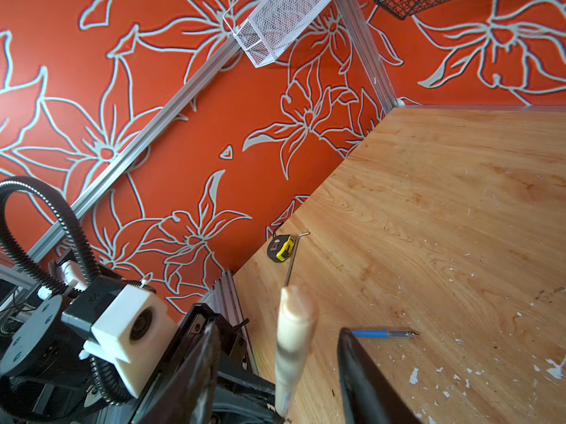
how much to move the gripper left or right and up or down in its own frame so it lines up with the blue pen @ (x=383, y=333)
It's 16.8 centimetres right and 24.6 centimetres down.
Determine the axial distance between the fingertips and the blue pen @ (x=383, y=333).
It's 18.2 centimetres.
